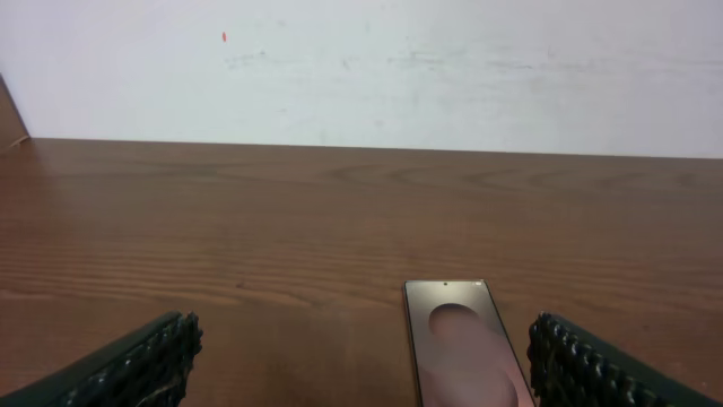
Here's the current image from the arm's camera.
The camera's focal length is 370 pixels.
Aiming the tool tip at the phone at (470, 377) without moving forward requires 77 millimeters right and 155 millimeters down.
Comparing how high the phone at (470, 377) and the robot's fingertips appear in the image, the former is lower.
